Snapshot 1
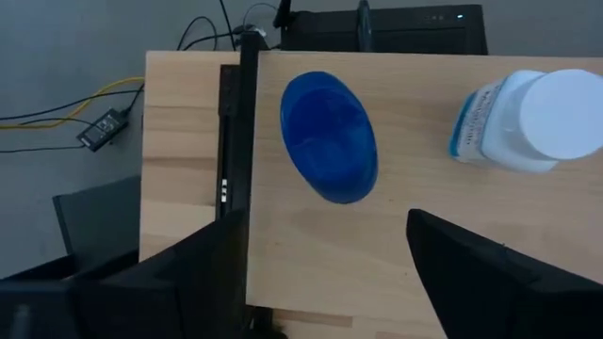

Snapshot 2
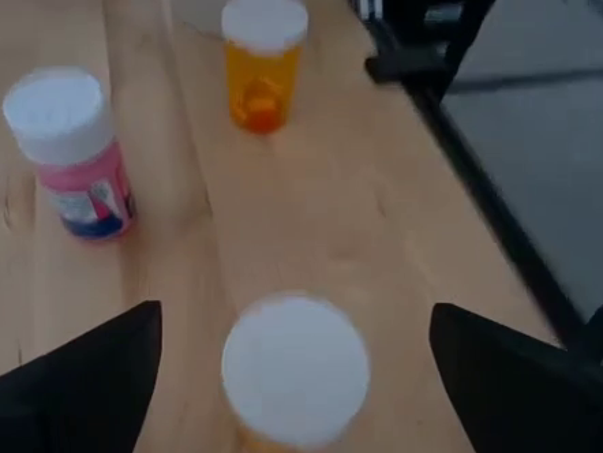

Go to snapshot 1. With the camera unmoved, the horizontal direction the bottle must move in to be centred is left.
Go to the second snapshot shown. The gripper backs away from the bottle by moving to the right.
